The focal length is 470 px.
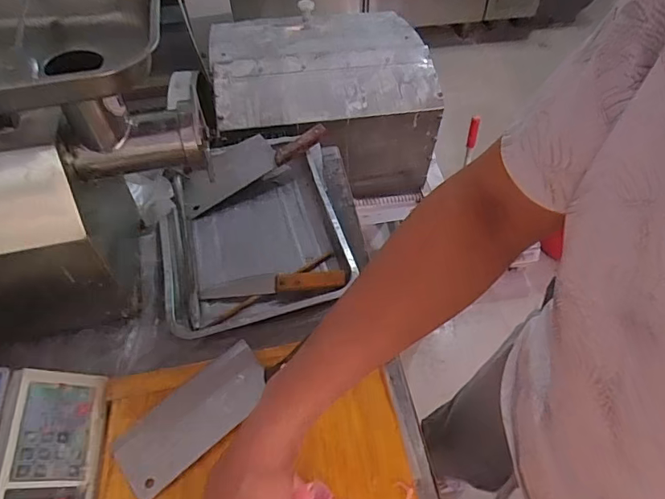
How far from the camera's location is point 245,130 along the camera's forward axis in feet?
3.446

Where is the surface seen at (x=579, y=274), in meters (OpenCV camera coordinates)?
(0.171, 0.017, 0.314)

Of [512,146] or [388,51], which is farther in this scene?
[388,51]

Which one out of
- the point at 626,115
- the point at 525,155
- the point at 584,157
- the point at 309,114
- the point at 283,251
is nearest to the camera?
the point at 626,115

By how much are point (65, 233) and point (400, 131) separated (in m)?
0.807

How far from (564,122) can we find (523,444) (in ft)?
1.222

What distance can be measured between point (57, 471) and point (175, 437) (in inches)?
5.09

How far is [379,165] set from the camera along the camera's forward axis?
1.286 m

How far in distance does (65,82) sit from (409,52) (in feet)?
2.980

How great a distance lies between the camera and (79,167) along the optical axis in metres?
0.592

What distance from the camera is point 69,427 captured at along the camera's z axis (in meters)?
0.613

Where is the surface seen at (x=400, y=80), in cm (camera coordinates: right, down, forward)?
(16.7, -41.2, 111.5)

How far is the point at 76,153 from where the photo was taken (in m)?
0.583

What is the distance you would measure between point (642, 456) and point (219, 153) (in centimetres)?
86.1

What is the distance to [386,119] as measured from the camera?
43.83 inches

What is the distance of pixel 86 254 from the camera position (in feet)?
2.031

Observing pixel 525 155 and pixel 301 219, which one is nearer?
pixel 525 155

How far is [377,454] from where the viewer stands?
58.3 cm

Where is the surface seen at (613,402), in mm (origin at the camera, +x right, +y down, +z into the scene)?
(187, 101, 305)

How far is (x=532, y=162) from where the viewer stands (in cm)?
29.6

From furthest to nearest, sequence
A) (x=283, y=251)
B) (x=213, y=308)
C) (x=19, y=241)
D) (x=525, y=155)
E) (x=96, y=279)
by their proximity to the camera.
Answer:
(x=283, y=251), (x=213, y=308), (x=96, y=279), (x=19, y=241), (x=525, y=155)

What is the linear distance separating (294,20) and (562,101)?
1174mm

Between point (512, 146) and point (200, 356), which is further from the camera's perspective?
point (200, 356)
